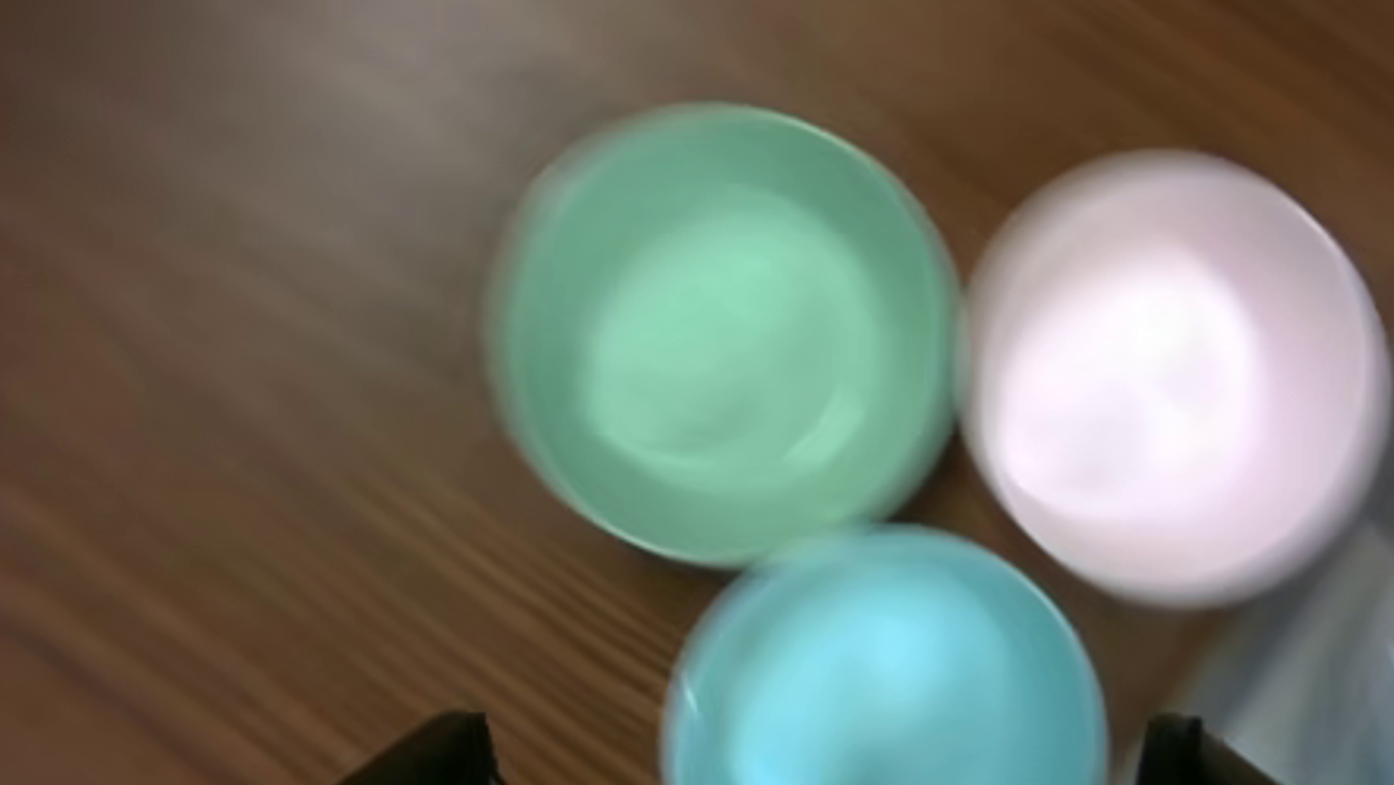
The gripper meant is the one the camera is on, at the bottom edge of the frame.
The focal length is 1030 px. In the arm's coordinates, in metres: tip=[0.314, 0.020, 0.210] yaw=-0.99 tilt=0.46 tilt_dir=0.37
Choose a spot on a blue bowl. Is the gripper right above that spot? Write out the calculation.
Blue bowl: pixel (887, 726)
Where the gripper would land: (746, 503)
Gap right in the image ≈ 0.044 m
Gap up in the image ≈ -0.071 m
Image right, in the arm's axes = (cos(yaw), sin(yaw)) = (cos(-0.99), sin(-0.99)) = (0.549, -0.836)
Image up, in the arm's axes = (-sin(yaw), cos(yaw)) = (0.836, 0.549)
Move = gap right × image right + gap up × image up = 0.044 × (0.549, -0.836) + (-0.071) × (0.836, 0.549) = (-0.035, -0.076) m
Goal = tip + move = (0.314, 0.020) + (-0.035, -0.076) = (0.279, -0.056) m
Distance to move = √((-0.035)² + (-0.076)²) = 0.084 m
Lined up (within 0.02 m)? 0.084 ≥ 0.02, so no
